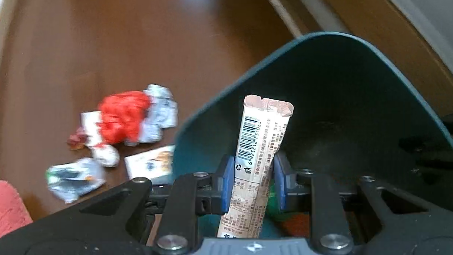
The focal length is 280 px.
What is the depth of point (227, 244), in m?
0.061
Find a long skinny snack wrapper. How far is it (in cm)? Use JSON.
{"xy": [256, 158], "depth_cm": 13.6}
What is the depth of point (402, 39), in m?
0.358
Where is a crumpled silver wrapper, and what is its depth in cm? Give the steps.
Position in the image: (158, 119)
Opposite edges: (155, 142), (163, 86)
Size in the image = √((163 - 155)² + (142 - 86)²) = 57 px
Physical size ≈ 10.7 cm
Distance = focal length · physical size / size in the image = 280 · 10.7 / 57 = 52.6 cm
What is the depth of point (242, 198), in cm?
14.0
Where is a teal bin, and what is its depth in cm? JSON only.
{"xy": [330, 77], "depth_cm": 29.5}
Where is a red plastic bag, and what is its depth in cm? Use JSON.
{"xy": [122, 117], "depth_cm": 44.7}
